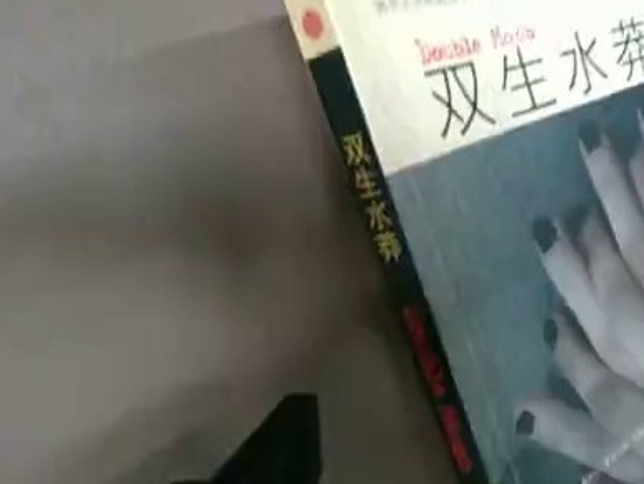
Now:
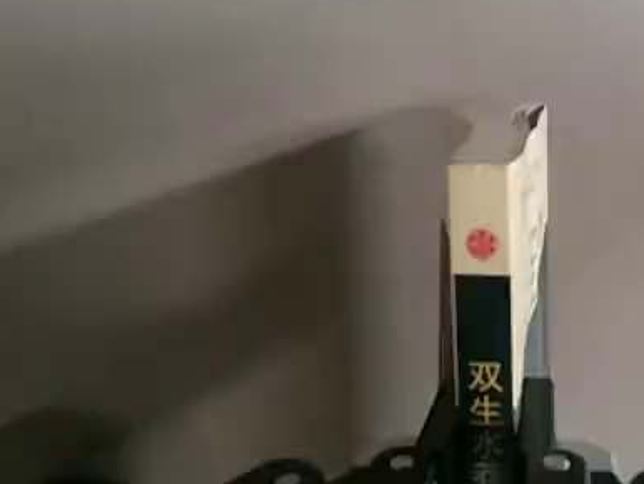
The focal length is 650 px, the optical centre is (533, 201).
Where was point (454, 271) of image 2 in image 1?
moved
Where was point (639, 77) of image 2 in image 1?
out of view
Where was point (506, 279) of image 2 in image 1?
moved
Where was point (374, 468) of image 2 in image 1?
on the gripper
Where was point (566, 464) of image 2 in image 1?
on the gripper
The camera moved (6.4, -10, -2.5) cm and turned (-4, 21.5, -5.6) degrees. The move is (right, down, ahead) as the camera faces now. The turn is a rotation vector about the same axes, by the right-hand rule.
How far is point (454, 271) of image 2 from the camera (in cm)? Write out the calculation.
Same point in image 1: it moved, so can't triangulate
Estimated depth ~ 11.8 cm
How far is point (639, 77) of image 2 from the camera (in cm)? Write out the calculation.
Same point in image 1: out of view, so can't triangulate
Estimated depth ~ 46.8 cm
